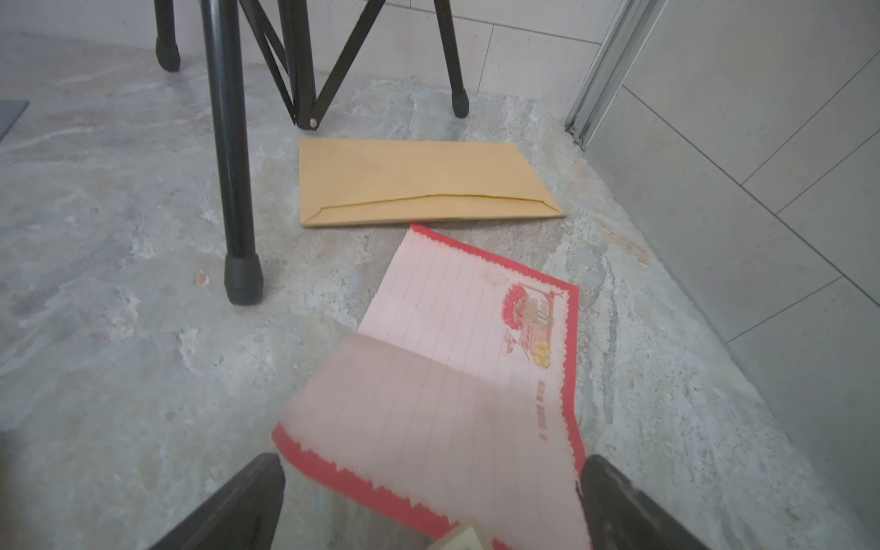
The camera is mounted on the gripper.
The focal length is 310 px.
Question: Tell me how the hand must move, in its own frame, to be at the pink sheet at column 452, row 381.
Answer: 1.3 cm to the right / 2.7 cm down / 6.6 cm forward

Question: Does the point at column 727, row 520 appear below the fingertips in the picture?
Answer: yes

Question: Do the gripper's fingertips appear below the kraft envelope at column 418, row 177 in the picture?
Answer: yes

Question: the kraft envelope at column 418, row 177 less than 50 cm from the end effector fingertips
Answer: yes

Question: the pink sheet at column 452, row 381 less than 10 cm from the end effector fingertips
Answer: yes

